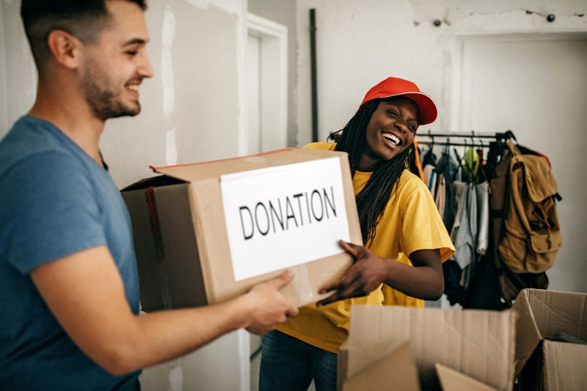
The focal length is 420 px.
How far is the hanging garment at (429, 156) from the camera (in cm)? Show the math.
Edge pixels: (432, 145), (423, 168)
Real size ≈ 14.2 cm
Size in the image = √((432 − 423)² + (168 − 145)²) = 25 px
Distance from the camera = focal length × real size / size in the image = 420 × 14.2 / 25 = 238.6 cm
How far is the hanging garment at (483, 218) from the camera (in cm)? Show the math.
Edge pixels: (482, 182), (482, 254)
Real size ≈ 37.5 cm
Size in the image = 254 − 182 = 72 px
Distance from the camera = focal length × real size / size in the image = 420 × 37.5 / 72 = 218.8 cm
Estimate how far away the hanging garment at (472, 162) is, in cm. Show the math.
Edge pixels: (473, 146), (468, 182)
Real size ≈ 20.0 cm
Size in the image = √((473 − 468)² + (182 − 146)²) = 36 px
Distance from the camera = focal length × real size / size in the image = 420 × 20.0 / 36 = 233.3 cm
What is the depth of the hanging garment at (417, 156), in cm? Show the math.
Edge pixels: (414, 137), (423, 181)
Real size ≈ 22.9 cm
Size in the image = √((423 − 414)² + (181 − 137)²) = 45 px
Distance from the camera = focal length × real size / size in the image = 420 × 22.9 / 45 = 213.7 cm
